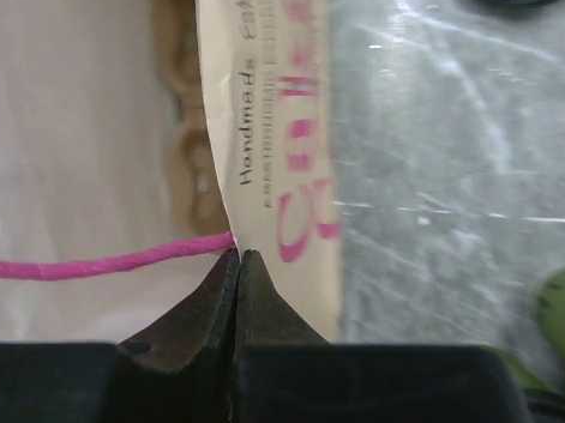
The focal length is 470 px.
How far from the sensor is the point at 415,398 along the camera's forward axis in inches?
1.25

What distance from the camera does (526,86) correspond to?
0.361 m

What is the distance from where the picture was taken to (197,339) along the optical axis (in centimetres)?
8.0

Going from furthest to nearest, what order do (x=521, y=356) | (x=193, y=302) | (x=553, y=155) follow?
(x=521, y=356) > (x=553, y=155) > (x=193, y=302)

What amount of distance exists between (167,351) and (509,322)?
383 millimetres

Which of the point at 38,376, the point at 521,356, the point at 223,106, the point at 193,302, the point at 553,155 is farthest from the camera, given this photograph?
the point at 521,356

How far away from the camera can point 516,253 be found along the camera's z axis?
382 mm

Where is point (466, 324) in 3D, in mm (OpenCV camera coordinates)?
(150, 92, 396)

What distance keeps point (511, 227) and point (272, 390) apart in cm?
39.1

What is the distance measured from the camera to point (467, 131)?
14.59 inches

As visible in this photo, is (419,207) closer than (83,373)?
No

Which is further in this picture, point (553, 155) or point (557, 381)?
point (557, 381)

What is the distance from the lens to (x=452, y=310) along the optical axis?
0.395 m

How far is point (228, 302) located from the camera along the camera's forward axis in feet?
0.330

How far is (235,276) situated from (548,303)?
30.3 centimetres

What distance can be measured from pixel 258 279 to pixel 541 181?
33.0 centimetres

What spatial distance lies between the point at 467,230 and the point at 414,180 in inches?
2.29

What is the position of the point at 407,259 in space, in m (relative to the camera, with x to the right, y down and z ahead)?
(0.101, 0.039, 0.392)

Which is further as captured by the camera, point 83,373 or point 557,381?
point 557,381

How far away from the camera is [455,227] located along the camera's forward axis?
384 millimetres

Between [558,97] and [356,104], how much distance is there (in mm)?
149

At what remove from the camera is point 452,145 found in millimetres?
373

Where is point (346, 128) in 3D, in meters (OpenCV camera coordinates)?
(0.050, -0.066, 0.380)
